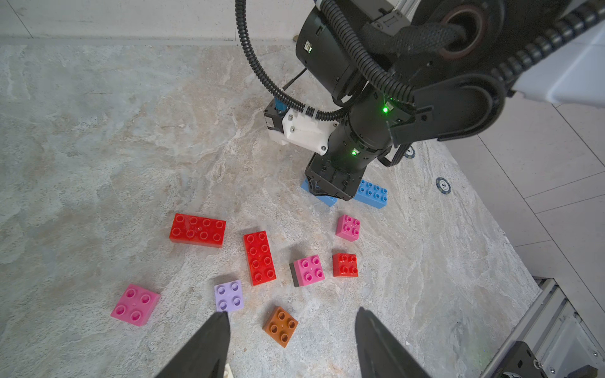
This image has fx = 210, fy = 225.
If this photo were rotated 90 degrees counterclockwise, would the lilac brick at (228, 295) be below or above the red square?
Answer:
below
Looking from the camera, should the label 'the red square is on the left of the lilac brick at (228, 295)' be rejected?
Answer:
yes
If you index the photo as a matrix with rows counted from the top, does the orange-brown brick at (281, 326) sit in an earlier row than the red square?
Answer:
no
